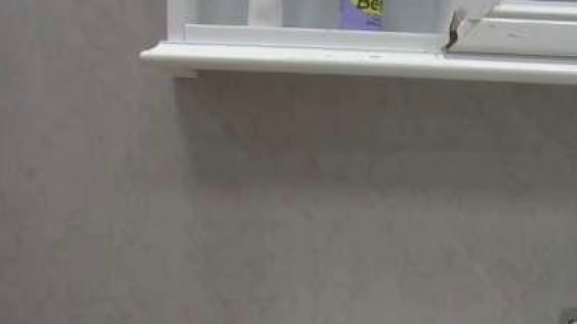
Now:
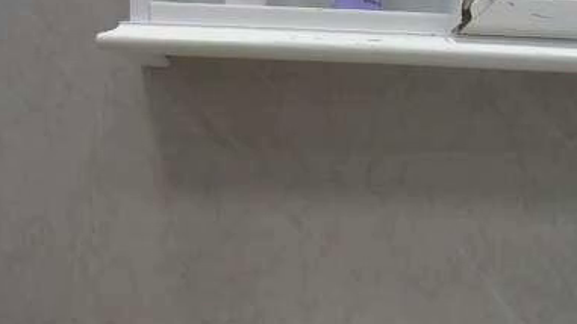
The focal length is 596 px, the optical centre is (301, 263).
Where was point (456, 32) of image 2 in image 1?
[445, 50]
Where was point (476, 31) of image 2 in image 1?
[462, 49]
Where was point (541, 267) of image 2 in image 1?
[523, 254]
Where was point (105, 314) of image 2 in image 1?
[137, 295]
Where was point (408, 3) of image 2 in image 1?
[405, 23]
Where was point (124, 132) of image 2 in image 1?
[157, 135]
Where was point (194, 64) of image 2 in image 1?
[218, 75]
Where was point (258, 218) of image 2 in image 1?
[273, 211]
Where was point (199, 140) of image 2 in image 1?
[222, 141]
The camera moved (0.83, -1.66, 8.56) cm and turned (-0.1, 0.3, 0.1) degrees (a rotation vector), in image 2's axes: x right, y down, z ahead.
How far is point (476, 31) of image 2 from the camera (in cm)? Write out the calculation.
Same point in image 1: (462, 49)
Lens distortion: small
With the camera's turn undone = (462, 49) rotated by (0.1, -0.3, -0.1) degrees = (458, 48)
Shift in x = 458 - 476 = -18 px
Pixels from centre = 458 - 301 = 157 px
Depth = (focal length * move right - pixels from centre * move ahead) / shift = (596 * 0.83 - 157 * 8.56) / (-18) = (494.68 - 1343.92) / (-18) = -849.24 / (-18) = 47.2 cm
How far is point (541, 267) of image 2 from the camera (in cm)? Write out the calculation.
Same point in image 1: (523, 254)
Lens distortion: small
With the camera's turn undone = (523, 254) rotated by (0.1, -0.3, -0.1) degrees = (519, 253)
Shift in x = 519 - 541 = -22 px
Pixels from centre = 519 - 301 = 218 px
Depth = (focal length * move right - pixels from centre * move ahead) / shift = (596 * 0.83 - 218 * 8.56) / (-22) = (494.68 - 1866.08) / (-22) = -1371.4 / (-22) = 62.3 cm
